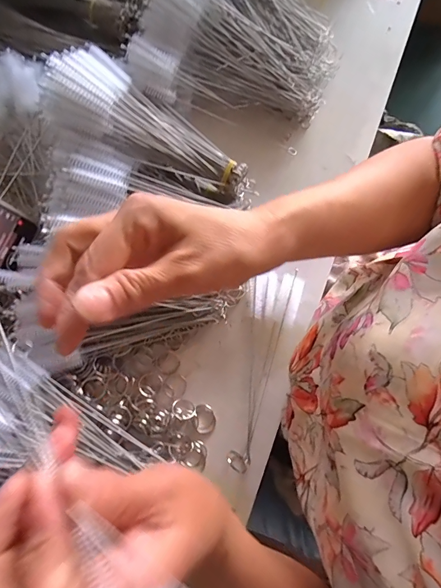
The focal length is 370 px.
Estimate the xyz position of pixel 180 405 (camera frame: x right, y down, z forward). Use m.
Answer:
(-0.042, 0.117, 0.388)

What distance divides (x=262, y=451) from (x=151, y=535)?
0.248 m

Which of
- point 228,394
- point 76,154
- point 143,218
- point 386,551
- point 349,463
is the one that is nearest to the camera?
point 143,218

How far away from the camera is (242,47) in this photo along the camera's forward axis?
0.413 m

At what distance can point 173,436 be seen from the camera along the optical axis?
377 mm

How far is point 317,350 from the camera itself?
0.334m

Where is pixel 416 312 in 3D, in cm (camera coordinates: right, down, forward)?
(11.8, 1.1, 22.4)

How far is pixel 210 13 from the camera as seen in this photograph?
1.303 ft

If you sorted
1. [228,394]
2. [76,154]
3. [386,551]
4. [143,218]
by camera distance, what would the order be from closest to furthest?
1. [143,218]
2. [386,551]
3. [76,154]
4. [228,394]

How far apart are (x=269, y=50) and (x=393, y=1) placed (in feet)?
0.728

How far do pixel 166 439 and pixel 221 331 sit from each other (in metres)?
0.123

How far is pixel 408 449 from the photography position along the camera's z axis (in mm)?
204

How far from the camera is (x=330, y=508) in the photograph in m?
0.249

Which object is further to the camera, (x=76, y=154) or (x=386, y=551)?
(x=76, y=154)

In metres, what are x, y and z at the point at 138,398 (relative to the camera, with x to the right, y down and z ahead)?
(-0.086, 0.109, 0.387)

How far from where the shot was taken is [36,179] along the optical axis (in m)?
0.404

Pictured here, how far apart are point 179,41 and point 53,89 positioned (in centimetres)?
16.8

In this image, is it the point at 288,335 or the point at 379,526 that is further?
the point at 288,335

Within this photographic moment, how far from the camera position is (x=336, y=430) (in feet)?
0.798

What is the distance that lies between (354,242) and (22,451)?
1.103 feet

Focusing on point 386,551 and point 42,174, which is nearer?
point 386,551

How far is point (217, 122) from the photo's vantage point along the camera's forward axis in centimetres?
42.6
